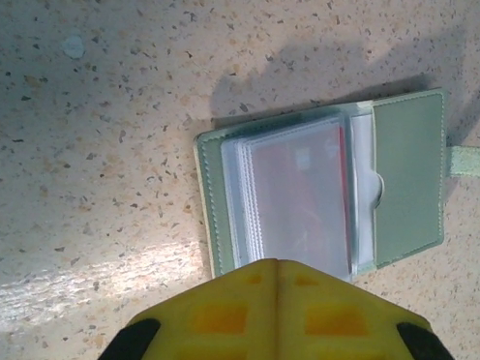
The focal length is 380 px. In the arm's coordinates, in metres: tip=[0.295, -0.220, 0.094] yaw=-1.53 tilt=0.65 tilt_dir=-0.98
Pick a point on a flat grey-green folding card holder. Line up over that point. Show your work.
Flat grey-green folding card holder: at (407, 173)
Going straight down, the gripper lands at: (173, 196)
Gap right in the picture ≈ 0.138 m
Gap up in the picture ≈ -0.005 m, ignoring height (the point only appears above the landing spot because of the viewpoint)
Picture right, in the arm's axes = (cos(yaw), sin(yaw)) = (cos(-1.53), sin(-1.53)) = (0.041, -0.999)
Picture up, in the arm's axes = (-sin(yaw), cos(yaw)) = (0.999, 0.041)
Move = gap right * picture right + gap up * picture up = 0.138 * (0.041, -0.999) + (-0.005) * (0.999, 0.041) = (0.001, -0.138) m
Target = tip + move = (0.295, -0.220) + (0.001, -0.138) = (0.296, -0.358) m
Length of the move = sqrt(0.001^2 + (-0.138)^2) = 0.138 m
Lined up before the move (within 0.02 m)? 0.138 >= 0.02, so no
